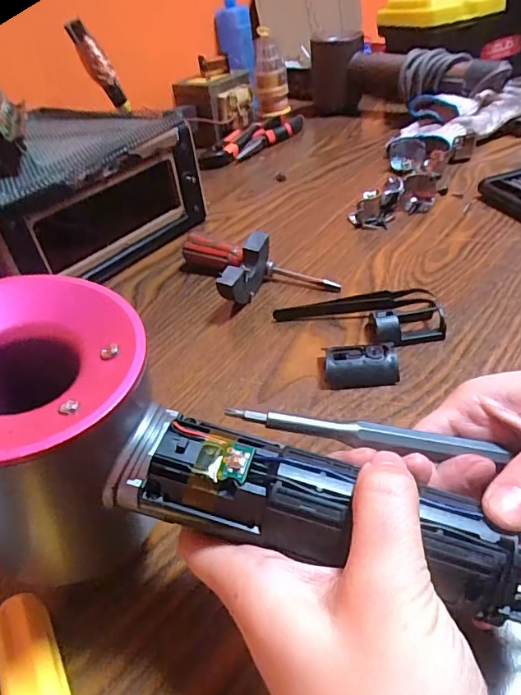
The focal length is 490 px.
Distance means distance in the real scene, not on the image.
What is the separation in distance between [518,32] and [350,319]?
654mm

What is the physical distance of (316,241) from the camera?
0.439 m

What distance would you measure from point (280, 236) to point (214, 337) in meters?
0.155

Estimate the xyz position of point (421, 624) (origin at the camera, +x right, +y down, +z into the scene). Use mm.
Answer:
(38, 65, 113)

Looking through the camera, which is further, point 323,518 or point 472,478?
point 472,478

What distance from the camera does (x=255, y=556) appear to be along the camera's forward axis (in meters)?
0.145

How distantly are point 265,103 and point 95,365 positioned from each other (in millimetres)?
677

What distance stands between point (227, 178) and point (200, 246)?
19.6 cm

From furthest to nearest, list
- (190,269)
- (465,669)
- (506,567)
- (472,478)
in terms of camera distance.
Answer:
(190,269) > (472,478) > (506,567) > (465,669)

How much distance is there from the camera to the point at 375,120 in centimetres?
69.9

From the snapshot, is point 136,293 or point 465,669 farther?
point 136,293

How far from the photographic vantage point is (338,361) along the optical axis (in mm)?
295

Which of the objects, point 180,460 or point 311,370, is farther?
point 311,370

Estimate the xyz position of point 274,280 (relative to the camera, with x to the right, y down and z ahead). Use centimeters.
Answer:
(1.2, -5.4, 40.0)

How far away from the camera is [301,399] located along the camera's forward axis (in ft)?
0.946

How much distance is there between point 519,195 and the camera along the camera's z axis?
0.437 m

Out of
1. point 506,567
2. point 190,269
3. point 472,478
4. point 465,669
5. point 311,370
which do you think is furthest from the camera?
point 190,269

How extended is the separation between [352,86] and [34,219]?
1.905 ft

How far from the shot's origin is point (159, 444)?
161mm

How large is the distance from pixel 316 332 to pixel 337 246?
4.84 inches

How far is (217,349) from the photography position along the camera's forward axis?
0.336 metres

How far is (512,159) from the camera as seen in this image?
21.14 inches

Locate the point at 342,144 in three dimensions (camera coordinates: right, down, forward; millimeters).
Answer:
(105, -261, 636)
